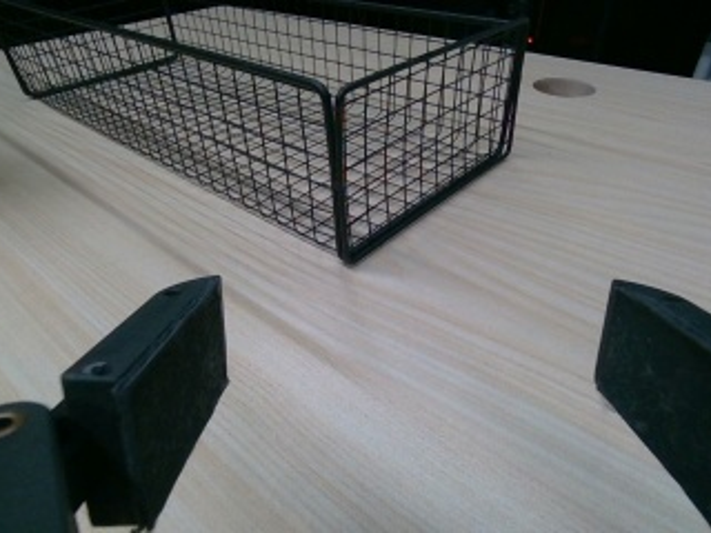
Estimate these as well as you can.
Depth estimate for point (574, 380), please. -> The depth is 6.4 in.
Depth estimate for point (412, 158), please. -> The depth is 10.8 in.
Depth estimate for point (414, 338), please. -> The depth is 7.1 in.
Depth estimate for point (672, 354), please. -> The depth is 2.8 in.
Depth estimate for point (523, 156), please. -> The depth is 11.7 in.
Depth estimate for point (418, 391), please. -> The depth is 6.3 in.
